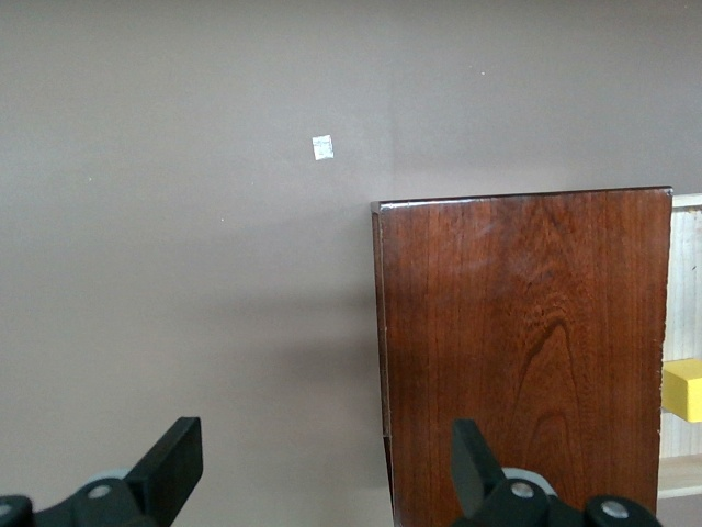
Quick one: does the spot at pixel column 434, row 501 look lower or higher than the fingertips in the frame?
lower
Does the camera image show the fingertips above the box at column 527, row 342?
no
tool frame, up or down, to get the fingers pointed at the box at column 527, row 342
down
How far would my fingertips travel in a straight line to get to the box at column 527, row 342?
about 27.5 cm
